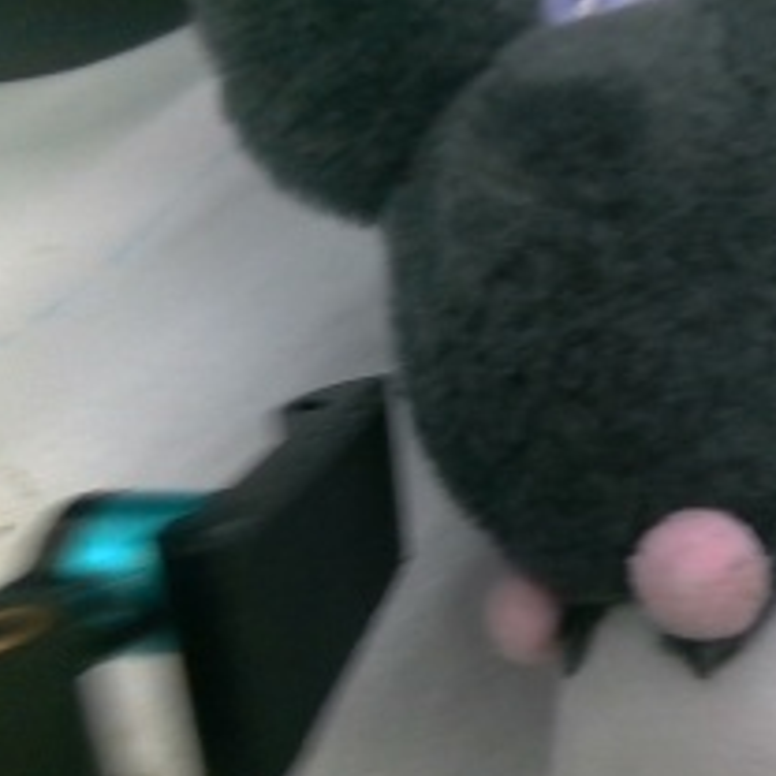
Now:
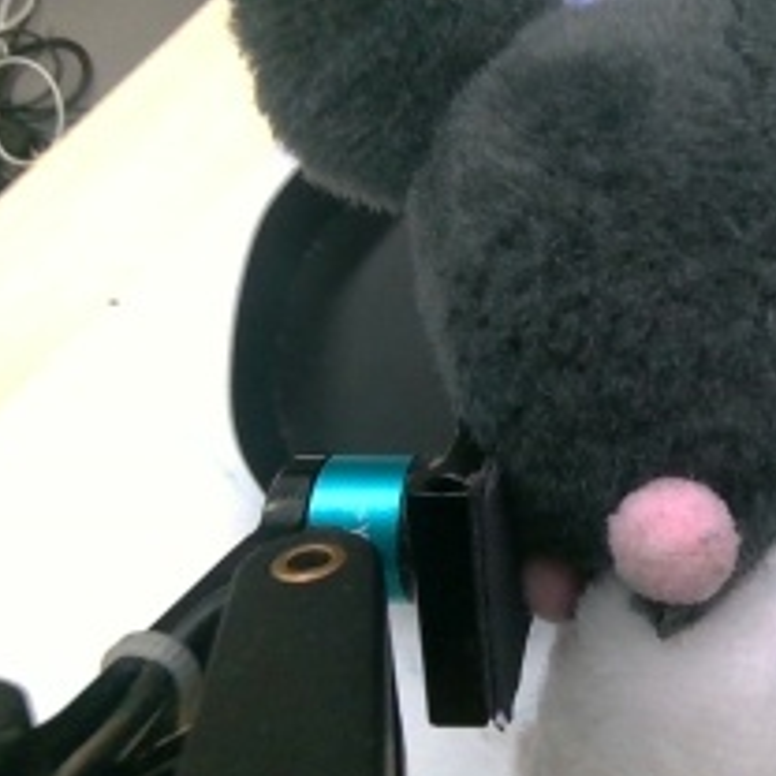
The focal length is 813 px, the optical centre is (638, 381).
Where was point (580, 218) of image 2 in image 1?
moved
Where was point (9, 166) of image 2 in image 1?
out of view
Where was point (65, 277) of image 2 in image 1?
out of view
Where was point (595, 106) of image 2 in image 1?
moved
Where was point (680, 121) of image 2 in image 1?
moved
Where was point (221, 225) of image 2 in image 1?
out of view
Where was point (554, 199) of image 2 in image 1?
moved
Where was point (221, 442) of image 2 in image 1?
out of view
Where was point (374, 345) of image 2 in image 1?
out of view
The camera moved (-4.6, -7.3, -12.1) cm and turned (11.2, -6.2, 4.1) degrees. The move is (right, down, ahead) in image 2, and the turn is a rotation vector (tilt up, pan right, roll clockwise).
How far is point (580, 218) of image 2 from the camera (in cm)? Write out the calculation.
Match in image 1: it moved, so can't triangulate
Depth by eye ≈ 5.7 cm
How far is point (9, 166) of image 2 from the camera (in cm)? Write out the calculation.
Match in image 1: out of view, so can't triangulate
Depth by eye ≈ 102.3 cm
